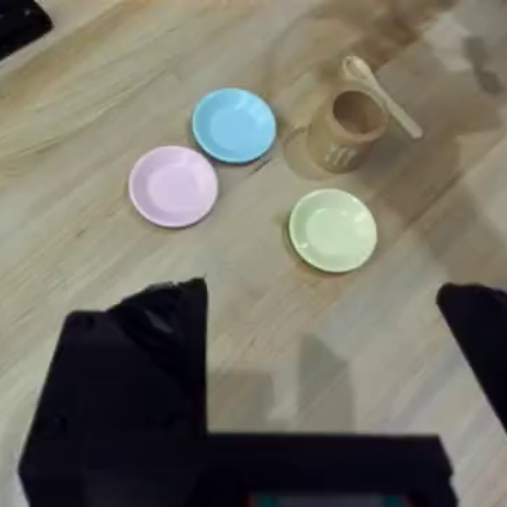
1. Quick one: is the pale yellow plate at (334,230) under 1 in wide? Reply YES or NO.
NO.
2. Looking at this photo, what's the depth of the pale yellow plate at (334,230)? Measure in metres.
0.466 m.
